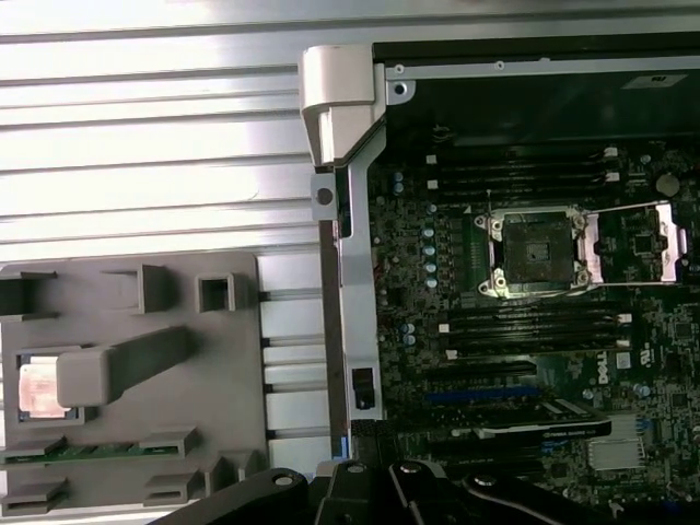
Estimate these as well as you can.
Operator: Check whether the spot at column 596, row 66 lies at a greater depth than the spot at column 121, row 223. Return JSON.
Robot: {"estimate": false}
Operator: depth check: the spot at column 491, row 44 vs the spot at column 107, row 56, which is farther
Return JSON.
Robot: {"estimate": "spot at column 107, row 56"}
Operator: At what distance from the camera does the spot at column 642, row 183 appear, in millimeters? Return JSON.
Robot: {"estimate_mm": 365}
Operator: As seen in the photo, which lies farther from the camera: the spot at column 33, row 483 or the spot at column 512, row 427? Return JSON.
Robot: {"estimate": "spot at column 33, row 483"}
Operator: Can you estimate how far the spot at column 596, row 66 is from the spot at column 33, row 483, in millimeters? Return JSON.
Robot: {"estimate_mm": 501}
